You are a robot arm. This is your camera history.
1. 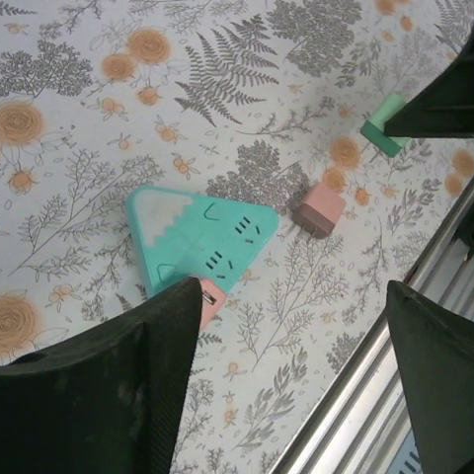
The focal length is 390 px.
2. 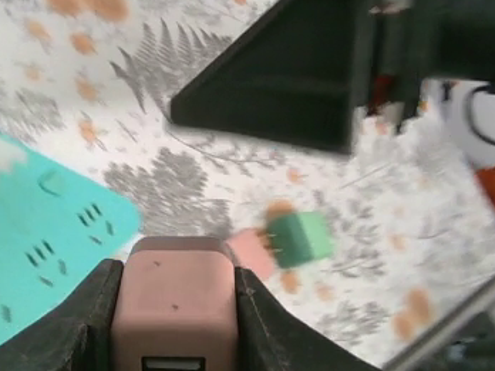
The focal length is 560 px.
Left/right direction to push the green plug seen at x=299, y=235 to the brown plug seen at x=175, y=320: left.
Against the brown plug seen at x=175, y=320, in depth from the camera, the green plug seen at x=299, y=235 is farther.
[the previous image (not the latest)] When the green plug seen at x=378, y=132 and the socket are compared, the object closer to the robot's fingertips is the socket.
